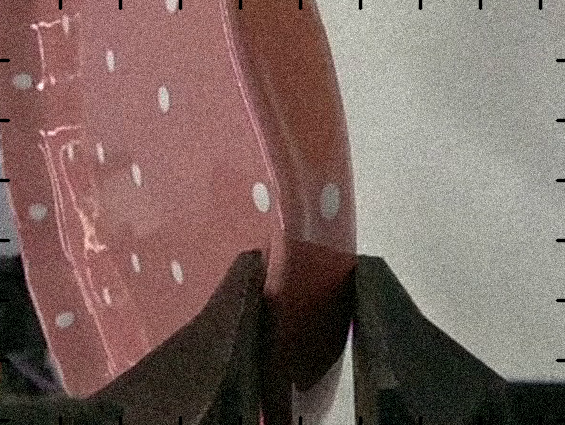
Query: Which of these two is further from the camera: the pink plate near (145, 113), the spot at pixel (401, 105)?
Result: spot at pixel (401, 105)
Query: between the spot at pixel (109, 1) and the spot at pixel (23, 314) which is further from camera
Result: spot at pixel (23, 314)
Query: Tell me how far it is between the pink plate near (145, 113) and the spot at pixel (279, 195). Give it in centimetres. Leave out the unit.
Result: 10.0
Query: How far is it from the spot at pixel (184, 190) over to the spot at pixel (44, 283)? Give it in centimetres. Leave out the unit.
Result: 9.2
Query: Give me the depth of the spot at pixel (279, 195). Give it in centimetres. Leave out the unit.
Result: 11.5
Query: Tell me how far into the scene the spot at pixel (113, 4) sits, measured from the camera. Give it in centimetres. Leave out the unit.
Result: 20.8
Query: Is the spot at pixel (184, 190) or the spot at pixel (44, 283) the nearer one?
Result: spot at pixel (184, 190)
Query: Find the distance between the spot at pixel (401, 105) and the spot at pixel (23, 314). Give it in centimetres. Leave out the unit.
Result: 40.8
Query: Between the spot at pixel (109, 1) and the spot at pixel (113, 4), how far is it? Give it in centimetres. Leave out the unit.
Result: 0.3
